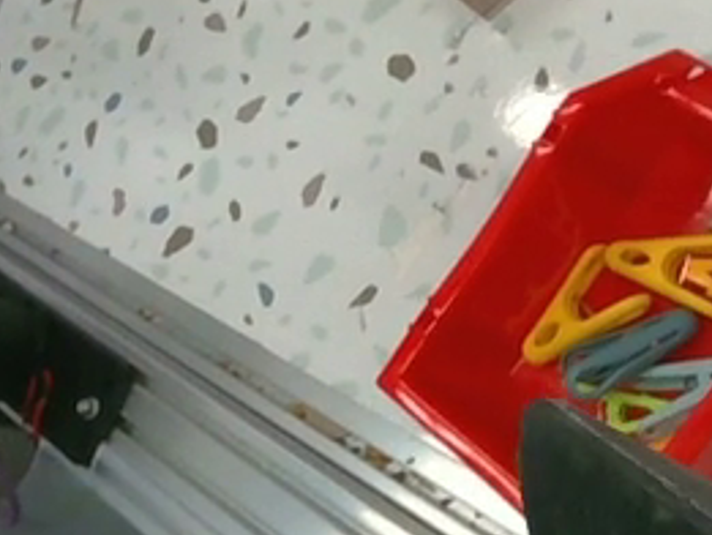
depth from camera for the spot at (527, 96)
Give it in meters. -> about 0.528 meters
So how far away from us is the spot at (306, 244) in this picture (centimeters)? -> about 58.4 centimeters
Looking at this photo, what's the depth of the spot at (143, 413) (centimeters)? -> about 62.5 centimeters
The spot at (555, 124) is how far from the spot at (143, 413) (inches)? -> about 12.4 inches
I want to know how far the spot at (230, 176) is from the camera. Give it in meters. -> about 0.628 meters
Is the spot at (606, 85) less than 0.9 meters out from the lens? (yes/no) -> yes
